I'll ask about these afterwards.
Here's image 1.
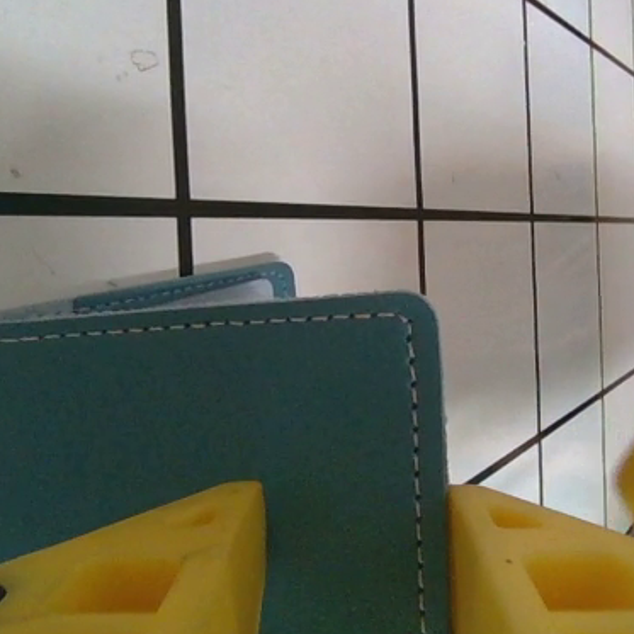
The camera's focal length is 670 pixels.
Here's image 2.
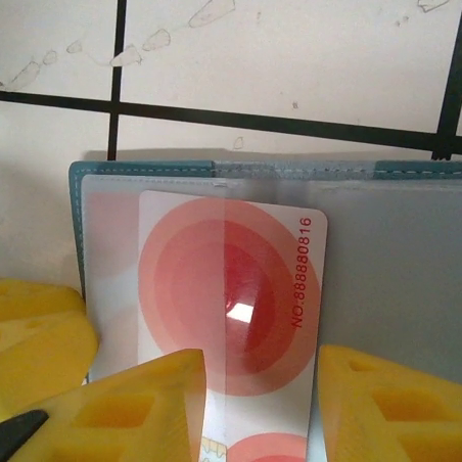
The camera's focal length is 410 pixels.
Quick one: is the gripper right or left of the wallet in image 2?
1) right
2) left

2)

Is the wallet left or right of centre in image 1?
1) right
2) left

2)

